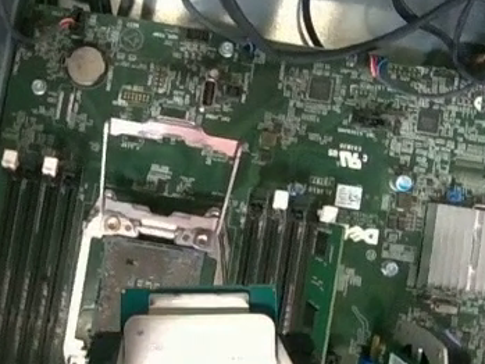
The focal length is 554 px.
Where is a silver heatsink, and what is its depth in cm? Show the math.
Pixel: (471, 250)
Edge pixels: (466, 292), (476, 209)
Size in the image = √((476 − 466)² + (292 − 209)²) = 84 px
Actual size ≈ 4.1 cm
Distance from the camera = focal length × actual size / size in the image = 554 × 4.1 / 84 = 27.0 cm
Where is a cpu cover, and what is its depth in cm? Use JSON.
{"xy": [166, 132], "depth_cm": 28.8}
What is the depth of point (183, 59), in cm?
29.1
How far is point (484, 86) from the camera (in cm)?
28.7
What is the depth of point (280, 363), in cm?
15.2
